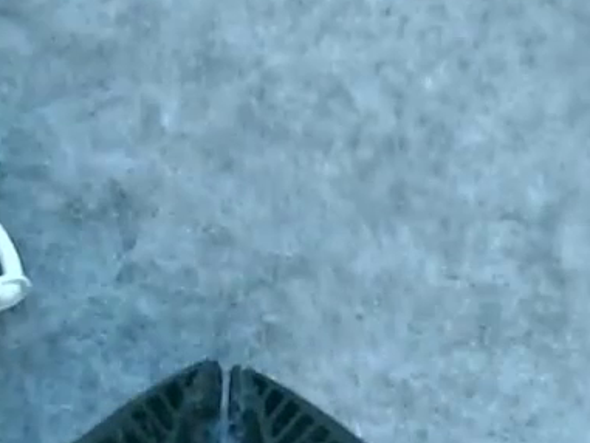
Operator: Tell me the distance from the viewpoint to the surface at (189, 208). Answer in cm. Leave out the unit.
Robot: 13
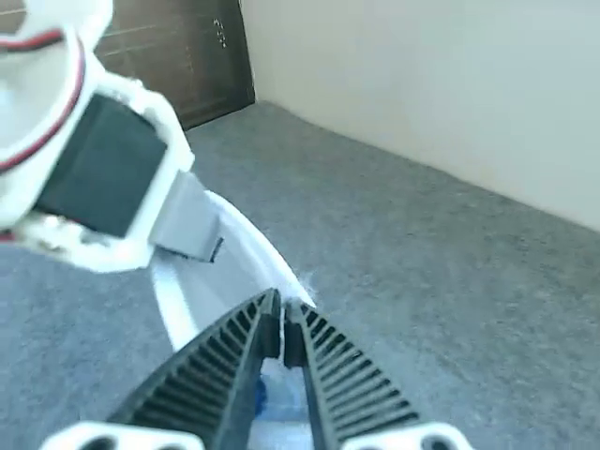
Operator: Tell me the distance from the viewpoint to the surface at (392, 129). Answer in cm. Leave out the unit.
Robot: 55
